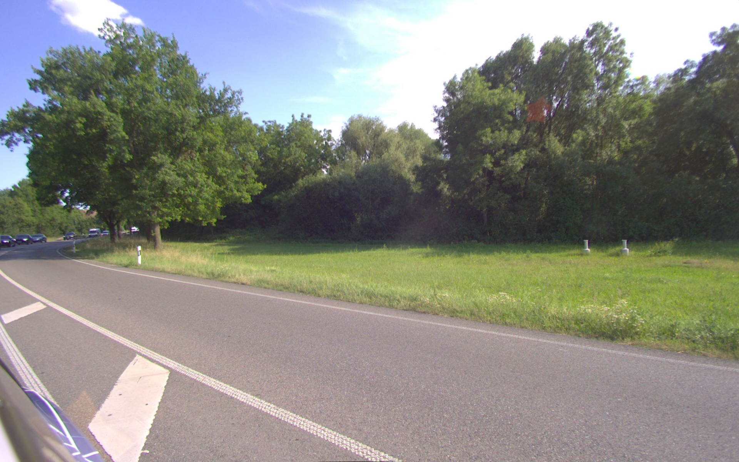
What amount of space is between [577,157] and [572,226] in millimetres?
5377

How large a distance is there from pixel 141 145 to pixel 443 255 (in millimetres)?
23898

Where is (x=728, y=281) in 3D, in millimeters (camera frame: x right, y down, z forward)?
(11738, 1607, 12365)

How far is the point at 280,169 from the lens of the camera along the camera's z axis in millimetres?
58210

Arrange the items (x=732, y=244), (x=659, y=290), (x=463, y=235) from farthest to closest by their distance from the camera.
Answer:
(x=463, y=235) > (x=732, y=244) > (x=659, y=290)

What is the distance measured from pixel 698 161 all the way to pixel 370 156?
34594 millimetres

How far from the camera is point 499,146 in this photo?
3164 centimetres

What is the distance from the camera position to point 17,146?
21.2m

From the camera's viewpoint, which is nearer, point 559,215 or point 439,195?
point 559,215

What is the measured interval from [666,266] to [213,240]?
53462 mm

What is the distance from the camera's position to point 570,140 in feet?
122

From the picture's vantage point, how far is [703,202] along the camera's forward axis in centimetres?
2693

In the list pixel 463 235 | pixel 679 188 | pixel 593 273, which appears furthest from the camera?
pixel 463 235

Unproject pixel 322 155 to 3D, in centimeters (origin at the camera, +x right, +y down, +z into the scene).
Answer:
(-641, -1122, 5992)

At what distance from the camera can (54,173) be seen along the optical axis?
85.4 ft

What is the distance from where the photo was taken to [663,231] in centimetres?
2795

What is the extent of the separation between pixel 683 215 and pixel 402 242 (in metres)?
21.9

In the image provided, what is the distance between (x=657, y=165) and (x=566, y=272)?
3048 centimetres

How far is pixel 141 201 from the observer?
28.5 metres

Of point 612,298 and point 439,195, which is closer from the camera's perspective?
point 612,298

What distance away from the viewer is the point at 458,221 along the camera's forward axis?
3618 centimetres

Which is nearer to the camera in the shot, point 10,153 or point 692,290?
point 692,290

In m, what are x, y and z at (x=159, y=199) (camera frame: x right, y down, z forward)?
(-14.99, -2.17, 28.12)
